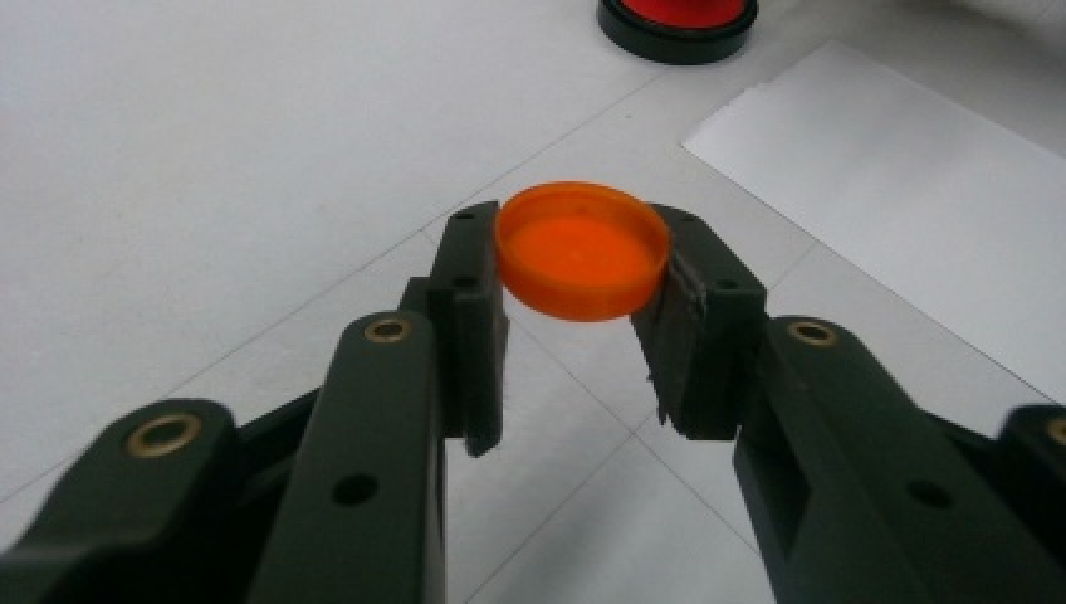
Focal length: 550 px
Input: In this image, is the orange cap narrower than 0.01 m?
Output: nope
